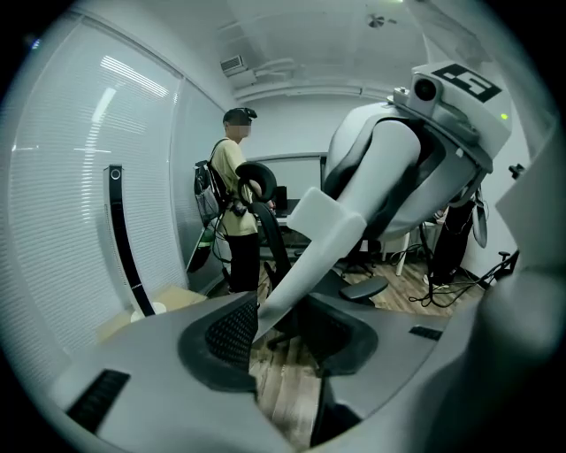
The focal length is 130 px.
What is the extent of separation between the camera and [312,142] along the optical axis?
1939mm

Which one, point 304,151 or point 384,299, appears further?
point 304,151

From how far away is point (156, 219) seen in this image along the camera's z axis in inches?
32.77

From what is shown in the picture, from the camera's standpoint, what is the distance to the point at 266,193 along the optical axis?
46.4cm

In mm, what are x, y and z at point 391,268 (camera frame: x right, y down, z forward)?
(1742, 658, 1683)

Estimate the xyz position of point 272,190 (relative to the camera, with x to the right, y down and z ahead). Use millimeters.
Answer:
(-24, -122, 444)

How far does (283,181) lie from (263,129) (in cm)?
99.9

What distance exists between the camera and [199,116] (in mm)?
1116

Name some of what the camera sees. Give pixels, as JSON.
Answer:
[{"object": "blinds", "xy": [84, 178]}]

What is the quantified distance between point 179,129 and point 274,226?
142.4 centimetres

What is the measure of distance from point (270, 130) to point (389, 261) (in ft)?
9.985

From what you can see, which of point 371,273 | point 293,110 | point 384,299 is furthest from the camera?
point 293,110

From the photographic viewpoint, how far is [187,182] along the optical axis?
1.122 m

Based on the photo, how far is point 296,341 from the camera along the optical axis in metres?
0.821

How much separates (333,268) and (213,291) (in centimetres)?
167.6

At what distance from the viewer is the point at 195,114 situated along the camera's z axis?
1058mm

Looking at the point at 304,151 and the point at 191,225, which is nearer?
the point at 191,225

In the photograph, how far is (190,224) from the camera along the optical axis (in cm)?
119.4
